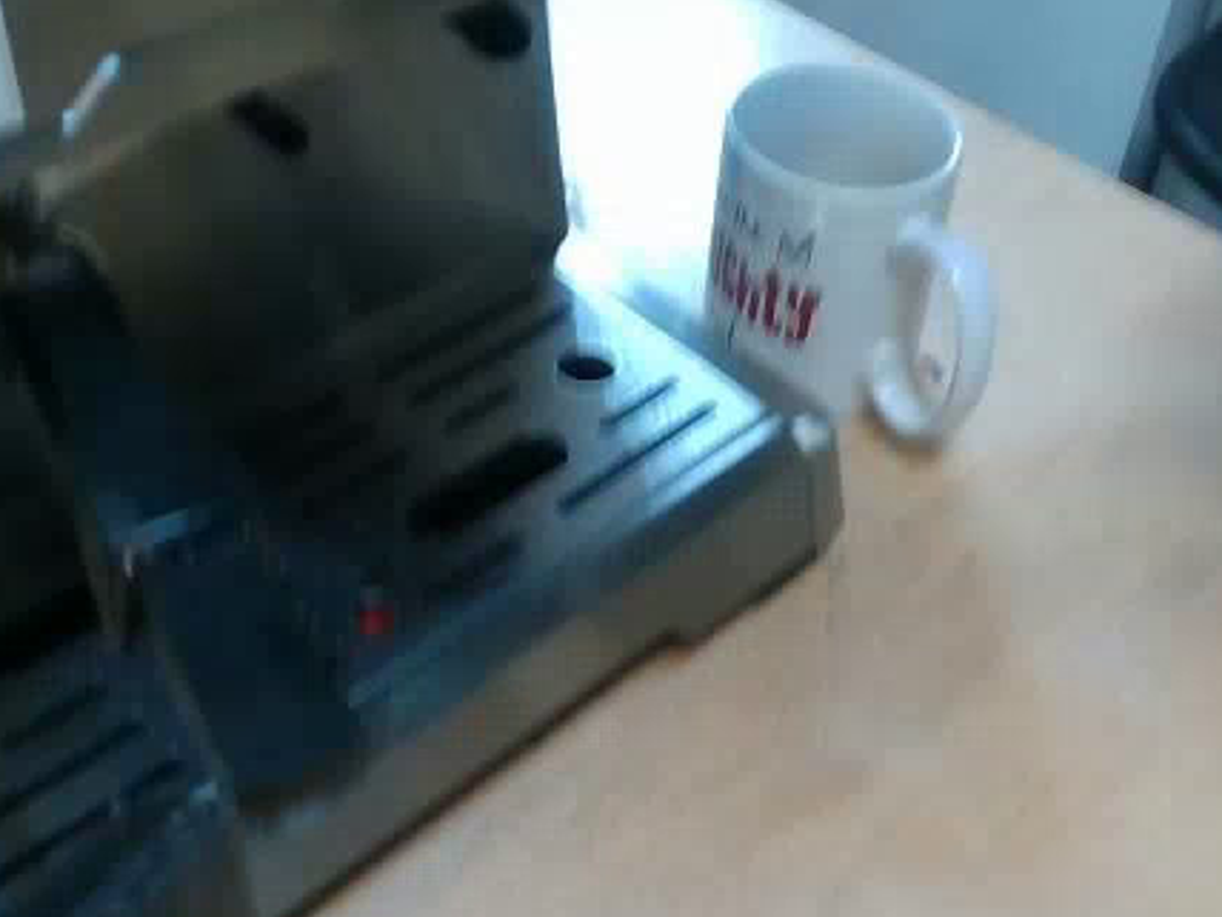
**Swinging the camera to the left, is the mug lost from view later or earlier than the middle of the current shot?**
earlier

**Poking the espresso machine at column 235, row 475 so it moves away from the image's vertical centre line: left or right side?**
right

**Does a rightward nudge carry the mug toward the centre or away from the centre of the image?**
away from the centre

